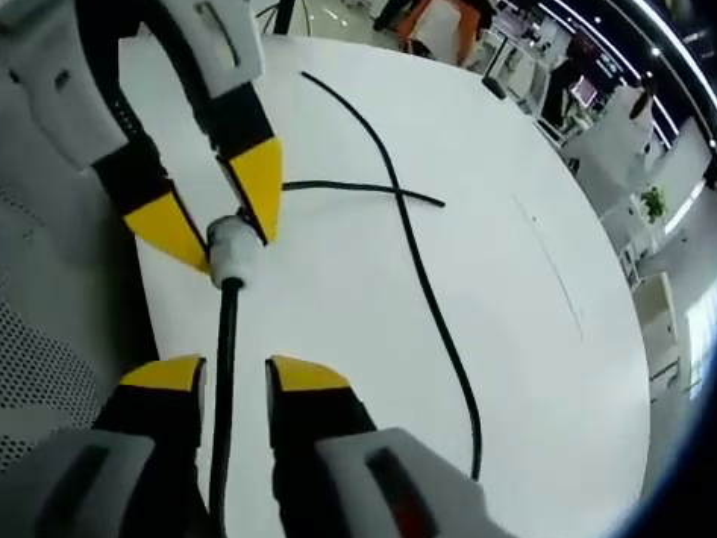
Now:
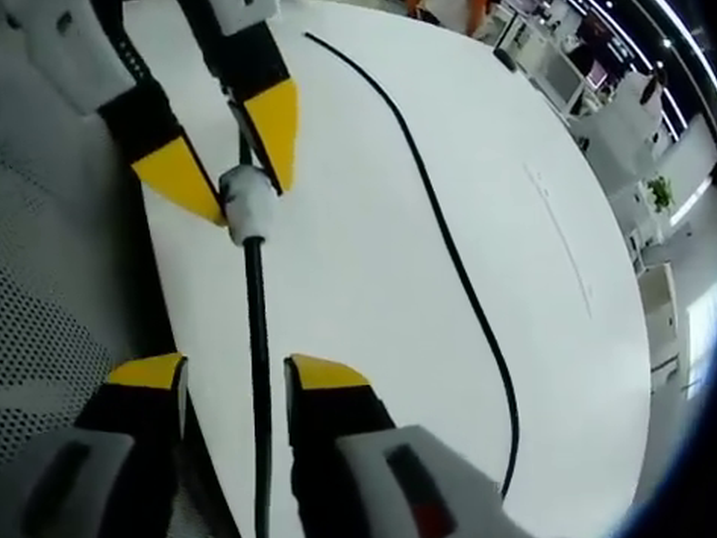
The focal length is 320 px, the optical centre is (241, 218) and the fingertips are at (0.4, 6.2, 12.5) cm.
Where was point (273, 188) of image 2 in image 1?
[258, 238]
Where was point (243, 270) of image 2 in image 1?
[218, 311]
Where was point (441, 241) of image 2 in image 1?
[416, 278]
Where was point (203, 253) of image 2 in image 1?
[187, 293]
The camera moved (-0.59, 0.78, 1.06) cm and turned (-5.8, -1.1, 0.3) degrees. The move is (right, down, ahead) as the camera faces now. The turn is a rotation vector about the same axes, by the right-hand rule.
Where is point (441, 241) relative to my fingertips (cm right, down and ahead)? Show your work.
Match in image 1: (416, 278)
Lens distortion: too large to triangulate
Depth by eye ≈ 26.4 cm
Right of the camera ≈ 19.3 cm
Down from the camera ≈ 2.2 cm
From the fingertips = (right, down, depth) - fingertips = (19.3, 2.2, 26.4) - (0.4, 6.2, 12.5) = (18.9, -4.0, 13.9) cm
If I closed now, would that point be between the fingertips? no
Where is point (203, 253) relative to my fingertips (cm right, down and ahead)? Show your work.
Match in image 1: (187, 293)
Lens distortion: small
Corrected for the turn = (187, 293) rotated by (5.8, 1.1, -0.3) degrees = (195, 260)
Shift in x = 195 - 203 = -8 px, too small to triangulate
Depth by eye ≈ 22.6 cm
Right of the camera = (x - centre x) · depth / focal length = (203 - 241) · 22.6 / 320 = -2.7 cm
Down from the camera = (y - centre y) · depth / focal length = (253 - 218) · 22.6 / 320 = 2.5 cm
From the fingertips = (right, down, depth) - fingertips = (-2.7, 2.5, 22.6) - (0.4, 6.2, 12.5) = (-3.1, -3.7, 10.1) cm
If I closed now, would that point be between the fingertips? no
